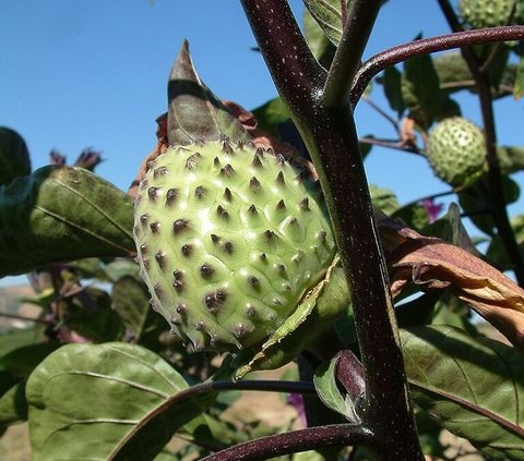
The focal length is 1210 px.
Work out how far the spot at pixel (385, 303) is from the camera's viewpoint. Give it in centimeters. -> 17.9 centimeters
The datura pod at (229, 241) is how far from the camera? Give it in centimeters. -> 20.2 centimeters
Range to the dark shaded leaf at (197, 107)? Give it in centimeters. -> 22.7 centimeters
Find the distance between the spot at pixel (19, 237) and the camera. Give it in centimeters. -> 24.1 centimeters
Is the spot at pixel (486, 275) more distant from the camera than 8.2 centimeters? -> Yes
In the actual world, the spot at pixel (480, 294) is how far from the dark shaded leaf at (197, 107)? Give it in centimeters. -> 6.5 centimeters
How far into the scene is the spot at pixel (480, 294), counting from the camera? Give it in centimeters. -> 20.0 centimeters
